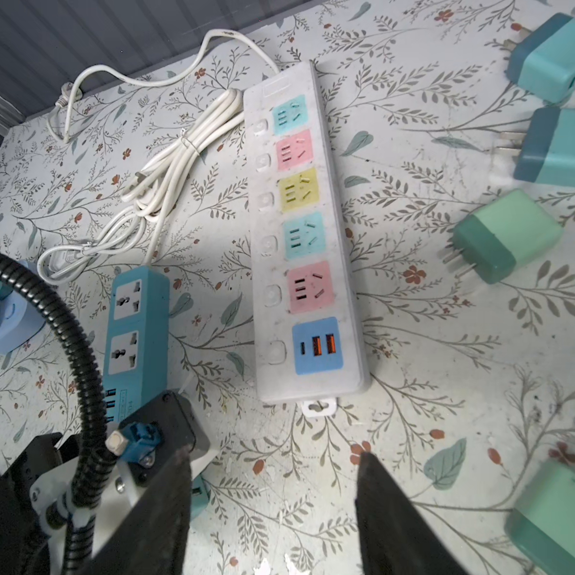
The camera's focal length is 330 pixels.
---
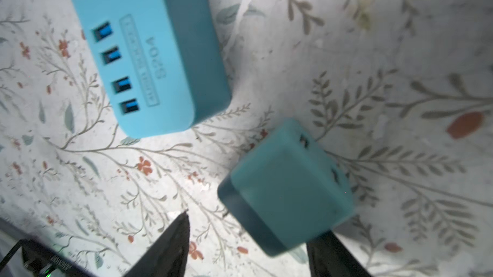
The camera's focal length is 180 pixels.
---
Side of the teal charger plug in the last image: left.
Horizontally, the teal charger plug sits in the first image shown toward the right.
